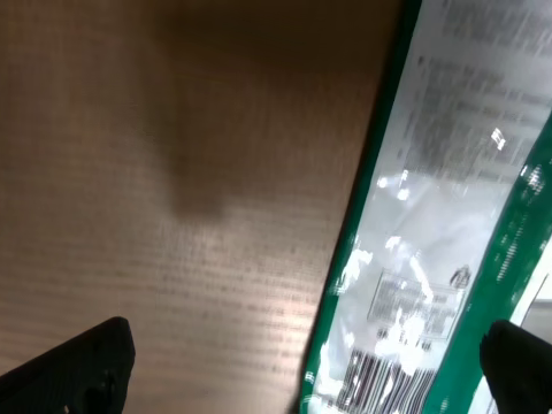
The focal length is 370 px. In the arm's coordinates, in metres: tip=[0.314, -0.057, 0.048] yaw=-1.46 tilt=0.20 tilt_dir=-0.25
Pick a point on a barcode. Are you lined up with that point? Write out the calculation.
Barcode: at (380, 391)
Spot straight below the gripper: (292, 251)
Offset right in the image: about 0.037 m
Offset up in the image: about -0.063 m
Image right, in the arm's axes = (cos(yaw), sin(yaw)) = (cos(-1.46), sin(-1.46)) = (0.111, -0.994)
Image up, in the arm's axes = (-sin(yaw), cos(yaw)) = (0.994, 0.111)
Move = offset right * image right + offset up * image up = 0.037 * (0.111, -0.994) + (-0.063) * (0.994, 0.111) = (-0.059, -0.044) m
New position = tip + move = (0.314, -0.057) + (-0.059, -0.044) = (0.255, -0.101) m
Length of the move = sqrt((-0.059)^2 + (-0.044)^2) = 0.074 m
Lined up (within 0.02 m)? 0.074 >= 0.02, so no
